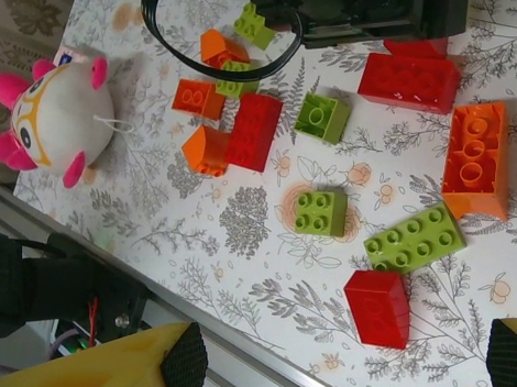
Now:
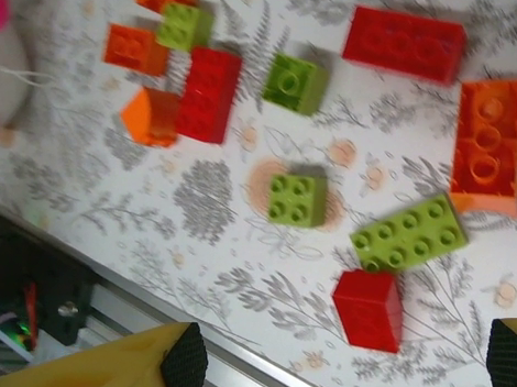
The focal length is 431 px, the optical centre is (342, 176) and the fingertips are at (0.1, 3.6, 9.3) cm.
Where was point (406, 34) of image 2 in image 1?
[409, 72]
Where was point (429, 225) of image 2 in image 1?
[430, 229]
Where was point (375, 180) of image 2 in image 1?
[387, 196]
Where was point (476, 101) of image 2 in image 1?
[466, 122]
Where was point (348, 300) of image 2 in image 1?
[357, 293]
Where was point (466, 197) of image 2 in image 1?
[458, 198]
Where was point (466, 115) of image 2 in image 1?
[457, 133]
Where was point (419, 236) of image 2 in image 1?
[421, 239]
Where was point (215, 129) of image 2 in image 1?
[256, 158]
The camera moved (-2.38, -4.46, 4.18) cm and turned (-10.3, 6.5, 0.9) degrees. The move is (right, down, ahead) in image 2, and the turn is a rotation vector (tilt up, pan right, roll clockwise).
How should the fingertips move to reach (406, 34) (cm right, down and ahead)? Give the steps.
Match in image 1: (409, 72)
Lens distortion: small
With the camera's turn undone = (409, 72) rotated by (10.3, -6.5, -0.9) degrees = (360, -14)
Disparity in y = -14 − 34 = -48 px
Pixels from centre = -14 − 176 = -190 px
Depth = (focal length × move down − pixels from centre × move ahead) / disparity = (431 × (-4.46) − (-190) × 4.18) / (-48) = (-1922.26 − (-794.2)) / (-48) = -1128.06 / (-48) = 23.5 cm
Right of the camera = (x − centre x) × depth / focal length = (406 − 342) × 23.5 / 431 = 3.5 cm
Down from the camera = (y − centre y) × depth / focal length = (34 − 176) × 23.5 / 431 = -7.7 cm
From the fingertips = (right, down, depth) − fingertips = (3.5, -7.7, 23.5) − (0.1, 3.6, 9.3) = (3.4, -11.3, 14.2) cm
Between the fingers? no
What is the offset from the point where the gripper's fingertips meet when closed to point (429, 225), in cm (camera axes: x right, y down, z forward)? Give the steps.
Match in image 1: (430, 229)
Lens distortion: small
With the camera's turn undone = (430, 229) rotated by (10.3, -6.5, -0.9) degrees = (380, 150)
Disparity in y = 150 − 225 = -75 px
Pixels from centre = 150 − 176 = -26 px
Depth = (focal length × move down − pixels from centre × move ahead) / disparity = (431 × (-4.46) − (-26) × 4.18) / (-75) = (-1922.26 − (-108.68)) / (-75) = -1813.58 / (-75) = 24.2 cm
Right of the camera = (x − centre x) × depth / focal length = (429 − 342) × 24.2 / 431 = 4.9 cm
Down from the camera = (y − centre y) × depth / focal length = (225 − 176) × 24.2 / 431 = 2.8 cm
From the fingertips = (right, down, depth) − fingertips = (4.9, 2.8, 24.2) − (0.1, 3.6, 9.3) = (4.8, -0.8, 14.9) cm
Between the fingers? no
